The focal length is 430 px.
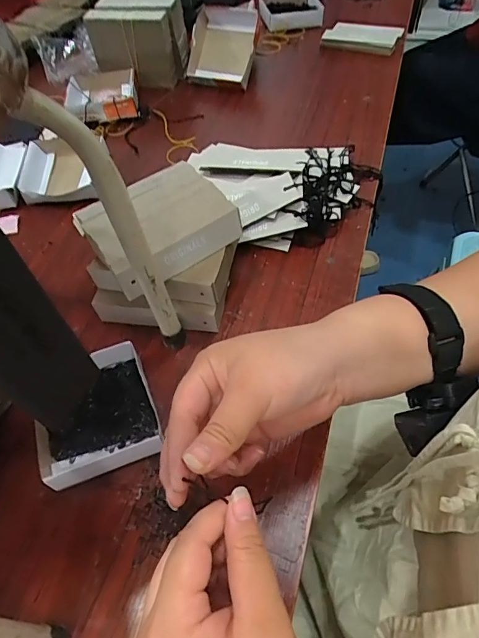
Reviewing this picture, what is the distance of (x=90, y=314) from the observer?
1.511 feet

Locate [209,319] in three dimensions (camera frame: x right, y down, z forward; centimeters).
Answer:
(-3.0, 0.0, 42.2)

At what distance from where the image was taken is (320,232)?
50.3cm

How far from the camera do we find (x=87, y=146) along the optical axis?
0.816 feet

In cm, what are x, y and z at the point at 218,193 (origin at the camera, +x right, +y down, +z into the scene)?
(-2.0, -12.1, 41.2)

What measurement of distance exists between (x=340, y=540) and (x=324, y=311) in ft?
0.786

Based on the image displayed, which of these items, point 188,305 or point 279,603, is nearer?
point 279,603

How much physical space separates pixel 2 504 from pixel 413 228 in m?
1.482

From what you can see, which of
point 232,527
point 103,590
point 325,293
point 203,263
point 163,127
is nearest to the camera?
point 232,527

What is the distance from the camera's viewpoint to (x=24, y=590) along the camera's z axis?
0.312m

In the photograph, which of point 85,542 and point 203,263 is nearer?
point 85,542

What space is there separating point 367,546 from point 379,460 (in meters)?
0.095

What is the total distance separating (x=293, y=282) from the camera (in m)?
0.469

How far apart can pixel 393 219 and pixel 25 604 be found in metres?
1.482

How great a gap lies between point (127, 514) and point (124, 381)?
4.76 inches

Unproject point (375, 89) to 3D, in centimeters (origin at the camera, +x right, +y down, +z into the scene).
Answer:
(24.9, -42.1, 79.1)

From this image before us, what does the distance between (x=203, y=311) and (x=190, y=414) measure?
19.0 cm

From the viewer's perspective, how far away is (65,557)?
0.326 metres

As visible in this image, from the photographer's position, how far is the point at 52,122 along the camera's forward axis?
9.10 inches

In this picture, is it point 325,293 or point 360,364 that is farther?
point 325,293

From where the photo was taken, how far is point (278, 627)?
0.602 ft

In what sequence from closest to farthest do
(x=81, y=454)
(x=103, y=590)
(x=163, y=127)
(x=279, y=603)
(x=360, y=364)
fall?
(x=279, y=603) < (x=360, y=364) < (x=103, y=590) < (x=81, y=454) < (x=163, y=127)

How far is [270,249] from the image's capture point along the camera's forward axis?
500mm
